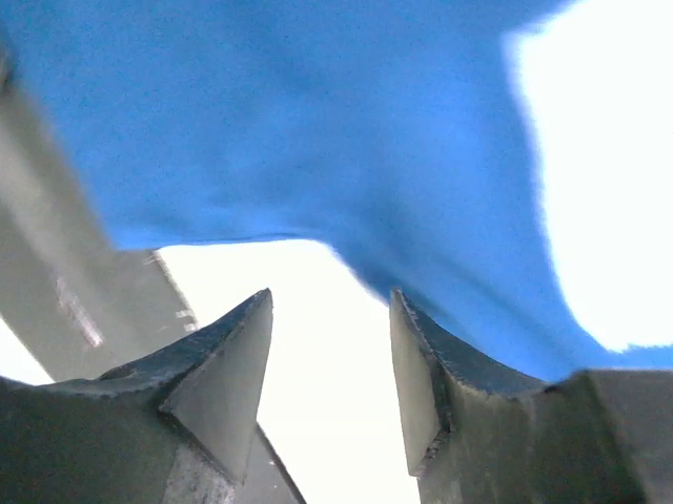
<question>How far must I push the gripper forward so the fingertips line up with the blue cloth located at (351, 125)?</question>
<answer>0.083 meters</answer>
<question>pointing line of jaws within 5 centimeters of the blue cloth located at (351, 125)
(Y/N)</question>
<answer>Y</answer>
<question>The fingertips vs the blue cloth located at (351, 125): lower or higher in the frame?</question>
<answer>lower</answer>
